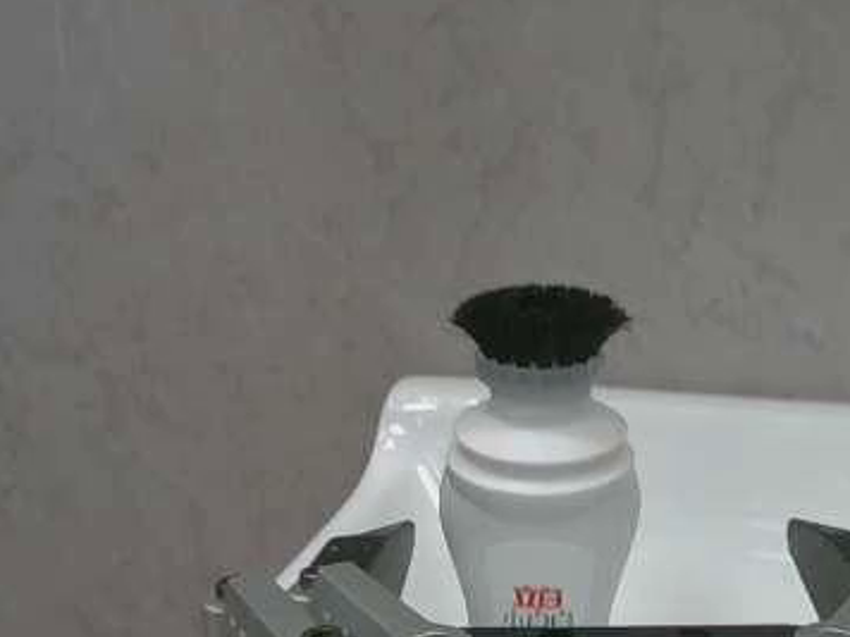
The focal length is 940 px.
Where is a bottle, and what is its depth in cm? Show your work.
Position in the image: (538, 485)
Opposite edges: (450, 456), (631, 456)
Apparent span = 631 - 450 = 181 px
Actual span ≈ 3.7 cm
Distance from the camera = focal length * actual span / apparent span = 940 * 3.7 / 181 = 19.2 cm
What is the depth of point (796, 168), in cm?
34.2
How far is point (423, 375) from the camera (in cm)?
39.2
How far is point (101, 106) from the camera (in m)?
0.39
